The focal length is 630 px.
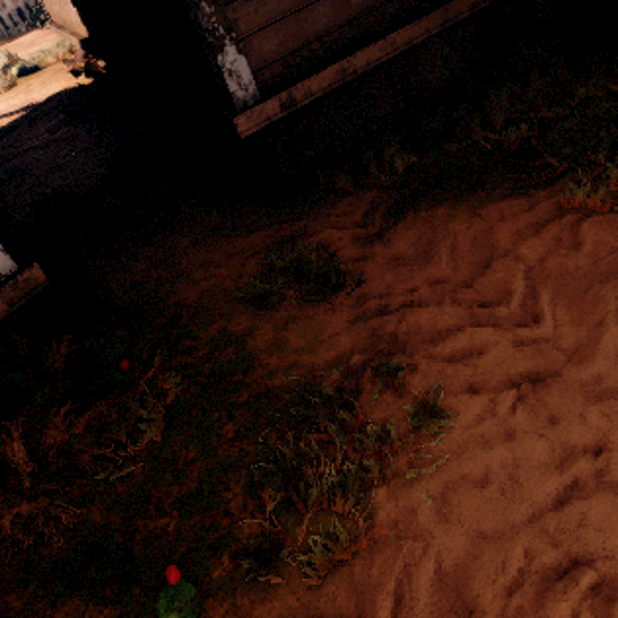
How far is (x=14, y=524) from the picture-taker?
2.67 metres

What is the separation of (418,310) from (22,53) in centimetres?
1363

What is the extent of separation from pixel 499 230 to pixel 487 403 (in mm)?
1265

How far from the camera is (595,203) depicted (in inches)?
135

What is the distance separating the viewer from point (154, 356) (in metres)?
3.67

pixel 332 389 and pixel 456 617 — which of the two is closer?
pixel 456 617

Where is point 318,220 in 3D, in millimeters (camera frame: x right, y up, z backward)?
(66, 593, -4226)

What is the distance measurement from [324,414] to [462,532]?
32.4 inches

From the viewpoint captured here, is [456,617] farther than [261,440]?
No

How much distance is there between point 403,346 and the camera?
10.2 ft

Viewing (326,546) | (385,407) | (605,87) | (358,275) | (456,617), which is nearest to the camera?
(456,617)

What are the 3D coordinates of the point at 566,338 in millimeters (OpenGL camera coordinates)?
(1135, -131, -2781)

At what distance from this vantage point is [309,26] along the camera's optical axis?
159 inches

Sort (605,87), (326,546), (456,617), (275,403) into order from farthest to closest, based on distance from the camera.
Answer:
(605,87) > (275,403) > (326,546) > (456,617)

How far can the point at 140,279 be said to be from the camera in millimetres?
4424

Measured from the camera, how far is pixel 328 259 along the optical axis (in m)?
3.77

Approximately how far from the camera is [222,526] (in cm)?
259

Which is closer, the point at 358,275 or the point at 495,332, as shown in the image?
the point at 495,332

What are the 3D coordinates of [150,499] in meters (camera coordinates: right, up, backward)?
(-0.72, -0.87, -2.85)

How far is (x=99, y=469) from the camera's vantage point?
112 inches

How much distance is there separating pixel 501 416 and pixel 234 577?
48.4 inches

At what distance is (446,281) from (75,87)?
8.27 m

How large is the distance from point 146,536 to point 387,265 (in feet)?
6.31
